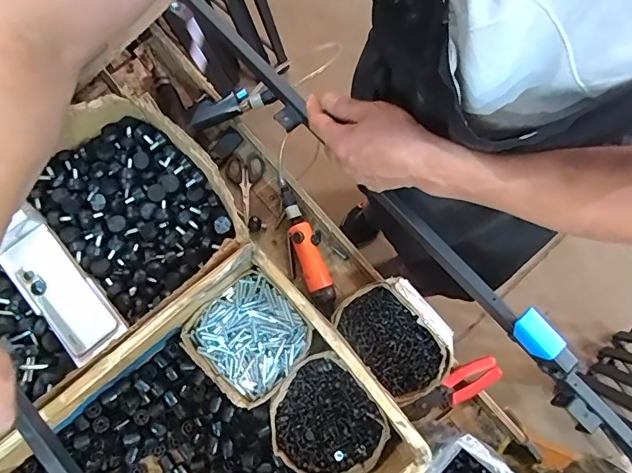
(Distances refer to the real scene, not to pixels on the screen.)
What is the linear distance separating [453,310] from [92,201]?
1.05 meters

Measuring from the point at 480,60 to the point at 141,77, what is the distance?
74.5 cm

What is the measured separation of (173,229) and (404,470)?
1.488 ft

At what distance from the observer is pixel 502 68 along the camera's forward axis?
34.0cm

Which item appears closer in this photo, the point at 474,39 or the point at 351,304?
the point at 474,39

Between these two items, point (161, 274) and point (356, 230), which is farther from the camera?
point (356, 230)

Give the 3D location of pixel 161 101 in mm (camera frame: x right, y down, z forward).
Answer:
(-281, -246, 868)

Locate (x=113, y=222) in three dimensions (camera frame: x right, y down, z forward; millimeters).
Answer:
(-312, -22, 732)

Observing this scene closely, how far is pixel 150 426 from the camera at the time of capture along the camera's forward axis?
688mm

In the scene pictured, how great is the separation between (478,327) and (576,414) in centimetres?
90.5

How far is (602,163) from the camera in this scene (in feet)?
1.34

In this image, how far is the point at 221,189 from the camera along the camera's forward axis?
26.21 inches

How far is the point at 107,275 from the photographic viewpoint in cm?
72.1

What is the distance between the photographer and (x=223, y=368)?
2.236ft

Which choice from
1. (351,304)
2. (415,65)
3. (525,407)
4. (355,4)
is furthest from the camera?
(355,4)

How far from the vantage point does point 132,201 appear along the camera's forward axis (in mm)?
748

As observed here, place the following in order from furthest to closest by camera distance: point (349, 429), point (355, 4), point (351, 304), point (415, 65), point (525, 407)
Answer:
point (355, 4)
point (525, 407)
point (351, 304)
point (349, 429)
point (415, 65)

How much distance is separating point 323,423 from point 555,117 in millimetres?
489

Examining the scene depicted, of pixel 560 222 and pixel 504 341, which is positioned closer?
pixel 560 222

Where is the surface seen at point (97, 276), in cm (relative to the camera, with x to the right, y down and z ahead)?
(-33.1, 6.0, 72.1)

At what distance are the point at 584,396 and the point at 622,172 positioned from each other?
0.877ft

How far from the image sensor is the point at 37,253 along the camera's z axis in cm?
72.1

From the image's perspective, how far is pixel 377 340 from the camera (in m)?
0.73
